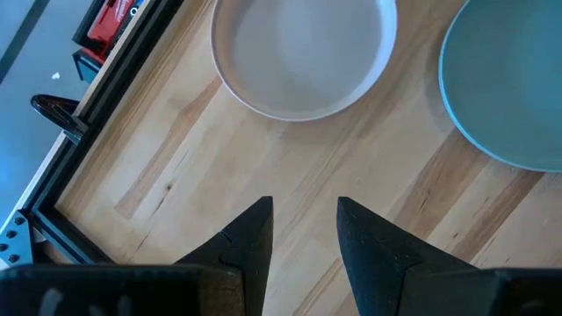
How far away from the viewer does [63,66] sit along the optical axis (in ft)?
4.539

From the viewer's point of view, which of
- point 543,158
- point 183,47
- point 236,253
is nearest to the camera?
point 236,253

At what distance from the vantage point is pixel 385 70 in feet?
0.941

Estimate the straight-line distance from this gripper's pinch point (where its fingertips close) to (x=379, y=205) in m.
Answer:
0.200

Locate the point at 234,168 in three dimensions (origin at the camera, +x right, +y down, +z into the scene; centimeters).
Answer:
(-5.4, 0.9, 31.4)

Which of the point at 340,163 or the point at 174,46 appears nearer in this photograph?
the point at 340,163

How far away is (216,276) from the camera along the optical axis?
4.0 centimetres

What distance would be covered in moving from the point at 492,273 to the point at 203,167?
1.001 ft

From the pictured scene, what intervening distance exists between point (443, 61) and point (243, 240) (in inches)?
10.73

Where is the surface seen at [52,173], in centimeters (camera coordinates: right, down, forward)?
(-27.6, 1.6, 33.6)

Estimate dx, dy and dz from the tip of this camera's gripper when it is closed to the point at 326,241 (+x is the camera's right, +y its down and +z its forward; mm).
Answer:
(35, 66, 186)

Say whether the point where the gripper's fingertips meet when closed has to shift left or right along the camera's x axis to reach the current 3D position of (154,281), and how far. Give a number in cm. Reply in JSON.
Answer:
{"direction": "left", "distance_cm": 2.6}

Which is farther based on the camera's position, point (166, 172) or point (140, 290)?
point (166, 172)

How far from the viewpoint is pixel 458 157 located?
27.4 cm

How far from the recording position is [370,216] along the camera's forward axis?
86 millimetres

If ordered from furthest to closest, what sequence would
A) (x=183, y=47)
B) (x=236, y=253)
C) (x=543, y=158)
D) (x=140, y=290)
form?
(x=183, y=47)
(x=543, y=158)
(x=236, y=253)
(x=140, y=290)

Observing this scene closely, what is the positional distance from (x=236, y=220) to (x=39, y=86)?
1.837m

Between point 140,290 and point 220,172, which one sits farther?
point 220,172

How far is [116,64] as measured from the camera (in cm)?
32.2

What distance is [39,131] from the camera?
1.408 meters

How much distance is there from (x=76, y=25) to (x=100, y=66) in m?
0.785

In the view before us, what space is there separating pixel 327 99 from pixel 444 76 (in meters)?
0.111

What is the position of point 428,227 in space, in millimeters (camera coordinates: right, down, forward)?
(143, 67, 279)

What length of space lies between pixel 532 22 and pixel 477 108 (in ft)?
0.307

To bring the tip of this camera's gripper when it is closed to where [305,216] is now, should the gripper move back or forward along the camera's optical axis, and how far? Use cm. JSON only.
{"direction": "forward", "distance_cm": 19.0}

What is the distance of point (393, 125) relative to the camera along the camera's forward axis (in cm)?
28.5

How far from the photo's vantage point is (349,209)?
0.302 ft
